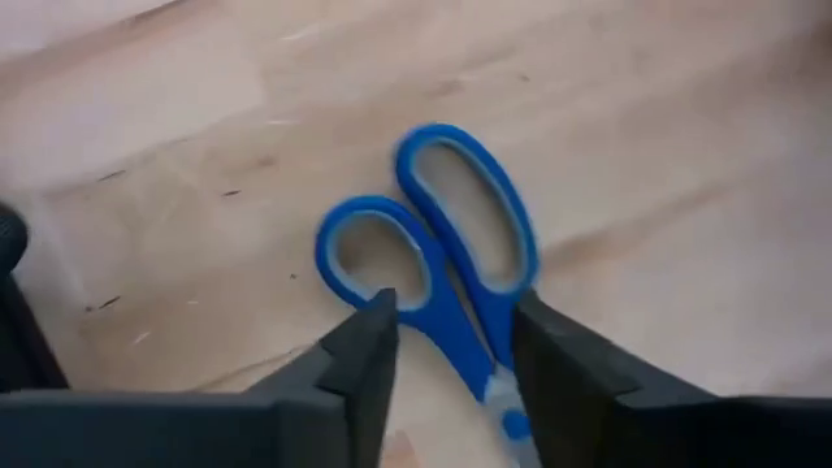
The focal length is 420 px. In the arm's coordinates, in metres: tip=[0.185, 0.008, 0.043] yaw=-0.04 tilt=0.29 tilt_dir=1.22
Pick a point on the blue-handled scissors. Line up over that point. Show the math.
Blue-handled scissors: pixel (449, 260)
Going straight down, the gripper lands at: (434, 278)
Offset right in the picture ~ 0.007 m
Offset up in the picture ~ 0.006 m
Picture right, in the arm's axes = (cos(yaw), sin(yaw)) = (cos(-0.04), sin(-0.04)) = (0.999, -0.040)
Picture up, in the arm's axes = (-sin(yaw), cos(yaw)) = (0.040, 0.999)
Move = offset right * picture right + offset up * picture up = 0.007 * (0.999, -0.040) + 0.006 * (0.040, 0.999) = (0.007, 0.006) m
Target = tip + move = (0.185, 0.008) + (0.007, 0.006) = (0.192, 0.014) m
Distance to move = sqrt(0.007**2 + 0.006**2) = 0.009 m
Lined up before moving (within 0.02 m)? 0.009 < 0.02, so yes
